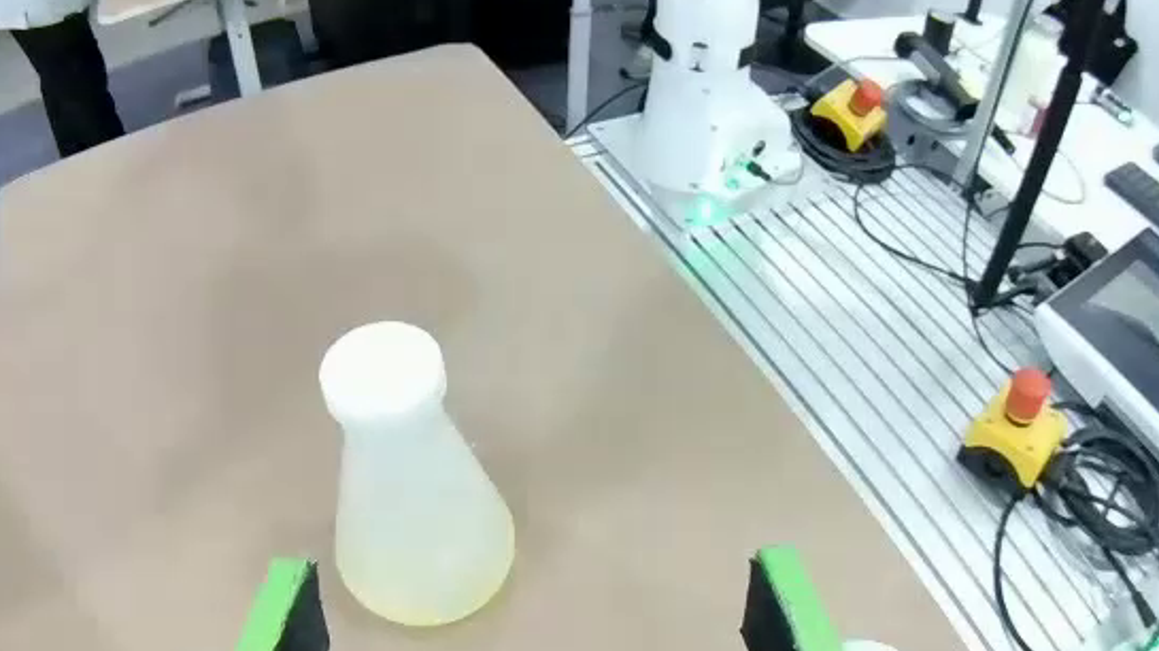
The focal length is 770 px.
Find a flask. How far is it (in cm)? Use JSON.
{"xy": [415, 507], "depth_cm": 34.4}
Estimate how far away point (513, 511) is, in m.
0.461
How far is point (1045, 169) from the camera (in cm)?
56.3
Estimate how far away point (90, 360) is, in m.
0.544
